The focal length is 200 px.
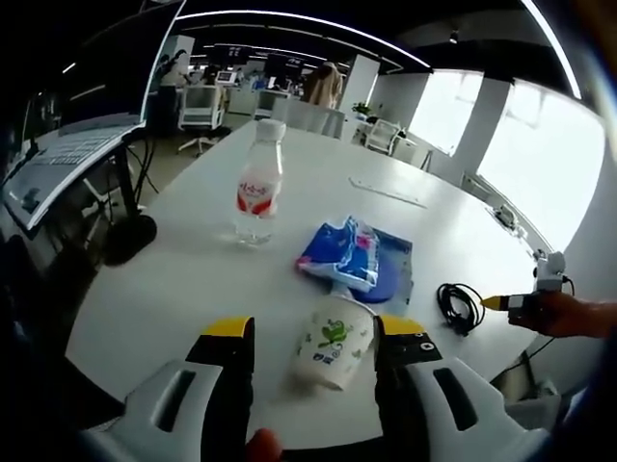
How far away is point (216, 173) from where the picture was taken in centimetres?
42.0

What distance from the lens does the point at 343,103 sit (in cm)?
512.2

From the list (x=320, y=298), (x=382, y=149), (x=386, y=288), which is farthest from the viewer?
(x=382, y=149)

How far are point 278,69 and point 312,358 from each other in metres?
3.67

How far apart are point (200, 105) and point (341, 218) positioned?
2472 mm

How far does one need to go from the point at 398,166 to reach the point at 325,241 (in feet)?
2.91

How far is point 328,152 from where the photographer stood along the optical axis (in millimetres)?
775

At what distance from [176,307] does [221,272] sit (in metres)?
0.07

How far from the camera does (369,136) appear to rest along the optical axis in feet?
10.10

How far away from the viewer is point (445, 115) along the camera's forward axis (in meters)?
2.81

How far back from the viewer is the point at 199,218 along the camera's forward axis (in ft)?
0.97

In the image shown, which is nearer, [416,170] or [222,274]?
[222,274]

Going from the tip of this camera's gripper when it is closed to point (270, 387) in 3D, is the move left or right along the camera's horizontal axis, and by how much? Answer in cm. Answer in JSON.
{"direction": "left", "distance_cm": 4.0}

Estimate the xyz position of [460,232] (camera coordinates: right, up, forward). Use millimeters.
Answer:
(501, -11, 571)

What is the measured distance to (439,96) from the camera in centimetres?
293.3

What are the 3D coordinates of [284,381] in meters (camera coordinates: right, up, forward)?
(-0.029, -0.149, 0.157)

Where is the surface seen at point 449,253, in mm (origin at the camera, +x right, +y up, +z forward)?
(345, -62, 436)

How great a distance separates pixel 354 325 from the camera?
0.541ft

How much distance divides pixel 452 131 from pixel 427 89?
152.7cm

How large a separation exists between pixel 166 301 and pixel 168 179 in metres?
1.95

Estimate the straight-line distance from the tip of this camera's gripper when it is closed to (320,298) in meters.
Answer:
0.13

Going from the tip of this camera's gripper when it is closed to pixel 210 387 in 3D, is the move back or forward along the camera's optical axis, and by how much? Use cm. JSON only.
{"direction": "back", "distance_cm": 7.9}

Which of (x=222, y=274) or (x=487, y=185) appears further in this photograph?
(x=487, y=185)

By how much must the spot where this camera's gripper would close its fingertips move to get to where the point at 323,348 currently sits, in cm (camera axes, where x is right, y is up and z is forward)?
(1.0, -4.9, 2.4)

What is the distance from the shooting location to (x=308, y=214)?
39.1cm

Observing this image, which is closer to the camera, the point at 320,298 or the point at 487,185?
the point at 320,298

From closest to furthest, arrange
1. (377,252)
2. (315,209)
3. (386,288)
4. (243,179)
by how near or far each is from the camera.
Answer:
1. (243,179)
2. (386,288)
3. (377,252)
4. (315,209)
